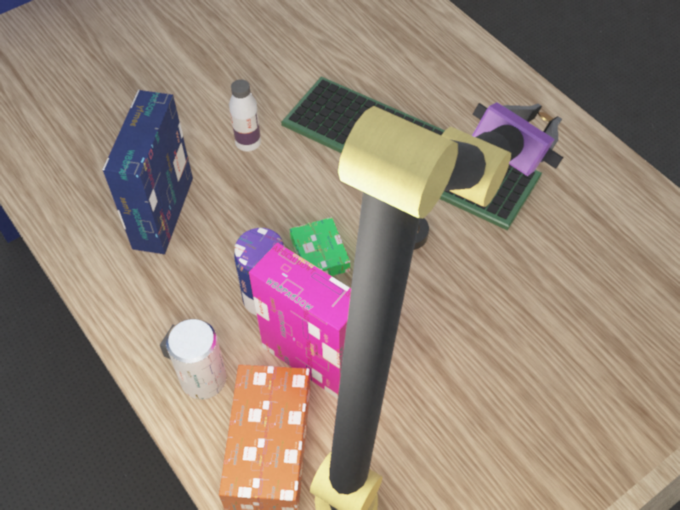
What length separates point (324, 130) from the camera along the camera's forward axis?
4.771 ft

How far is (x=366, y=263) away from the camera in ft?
2.26

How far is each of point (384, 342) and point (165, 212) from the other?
0.63 meters

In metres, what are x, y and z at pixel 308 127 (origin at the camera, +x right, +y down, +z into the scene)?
(-0.053, -0.218, 1.458)

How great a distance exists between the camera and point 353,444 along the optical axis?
0.91 metres

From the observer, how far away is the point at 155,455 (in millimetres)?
1785

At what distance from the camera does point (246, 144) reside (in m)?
1.44

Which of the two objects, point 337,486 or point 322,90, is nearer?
point 337,486

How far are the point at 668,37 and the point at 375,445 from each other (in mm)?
1842

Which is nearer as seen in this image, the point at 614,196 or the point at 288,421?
the point at 288,421

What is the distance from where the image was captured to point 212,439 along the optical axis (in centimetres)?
116.4

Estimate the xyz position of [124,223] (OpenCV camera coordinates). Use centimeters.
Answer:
(-32.5, -4.7, 128.1)

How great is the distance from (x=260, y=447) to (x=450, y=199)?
522 mm

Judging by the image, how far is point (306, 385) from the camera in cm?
114.4

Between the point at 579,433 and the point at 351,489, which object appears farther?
the point at 579,433

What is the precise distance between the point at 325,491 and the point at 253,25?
0.96 meters

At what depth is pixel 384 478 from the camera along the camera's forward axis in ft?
3.71
